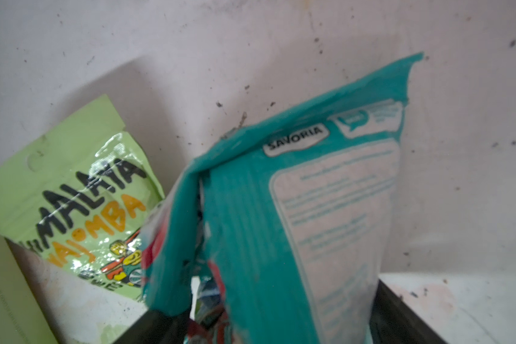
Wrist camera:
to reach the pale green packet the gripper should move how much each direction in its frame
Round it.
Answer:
Left by 9 cm / up by 4 cm / forward by 2 cm.
